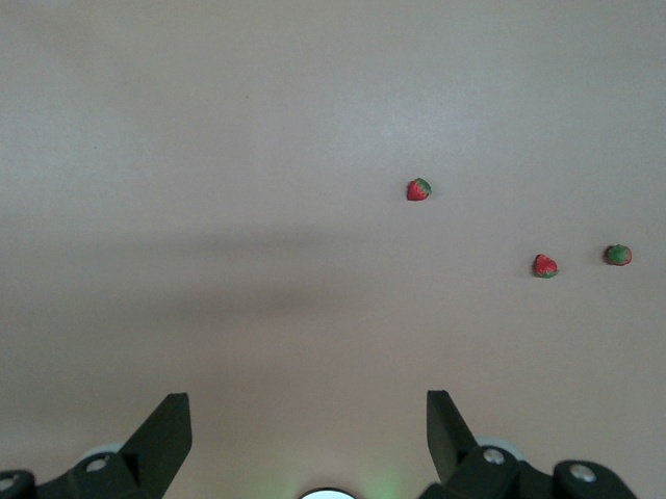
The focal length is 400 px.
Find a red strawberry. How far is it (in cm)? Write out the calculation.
Position in the image: (544, 265)
Edges: (534, 263), (558, 271)
Span in the image = sqrt((558 - 534)^2 + (271 - 263)^2) = 25 px
Real span: about 3.7 cm
Depth = focal length * real span / span in the image = 400 * 3.7 / 25 = 59.2 cm
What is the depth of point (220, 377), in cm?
69.0
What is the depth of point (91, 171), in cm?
62.4
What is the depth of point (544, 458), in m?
0.707
